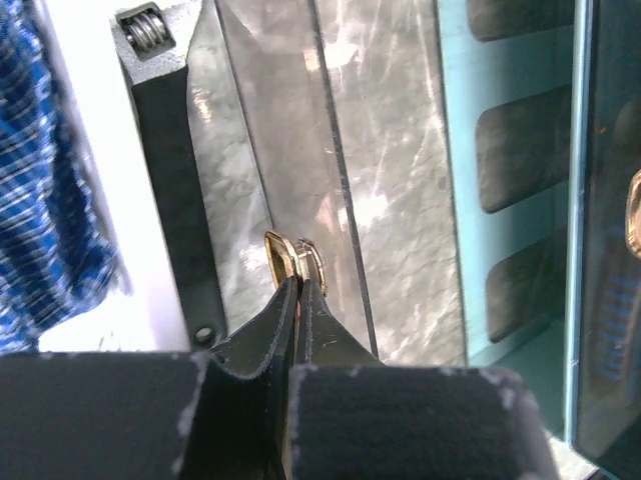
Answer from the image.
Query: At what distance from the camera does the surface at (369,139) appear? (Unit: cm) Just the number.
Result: 21.7
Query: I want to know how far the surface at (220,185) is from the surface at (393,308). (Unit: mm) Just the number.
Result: 137
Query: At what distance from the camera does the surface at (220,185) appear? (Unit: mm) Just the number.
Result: 185
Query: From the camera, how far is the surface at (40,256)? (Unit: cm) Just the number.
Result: 12.5
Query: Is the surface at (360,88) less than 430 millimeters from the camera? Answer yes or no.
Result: Yes
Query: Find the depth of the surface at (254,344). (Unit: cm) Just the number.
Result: 8.5
